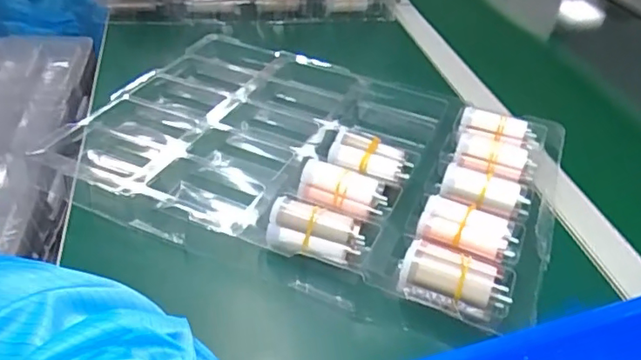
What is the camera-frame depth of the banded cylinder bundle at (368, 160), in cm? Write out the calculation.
Edge pixels: (332, 142), (411, 169)
Physical span across the line of sight: about 7.2 cm
Span in pixels = sqrt((411 - 332)^2 + (169 - 142)^2) = 83 px
Focal length: about 560 px
Depth = focal length * physical span / span in pixels = 560 * 7.2 / 83 = 48.6 cm
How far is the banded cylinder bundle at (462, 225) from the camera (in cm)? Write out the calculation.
Edge pixels: (420, 214), (518, 249)
Physical span across the line of sight: about 7.7 cm
Span in pixels = sqrt((518 - 420)^2 + (249 - 214)^2) = 104 px
Depth = focal length * physical span / span in pixels = 560 * 7.7 / 104 = 41.5 cm
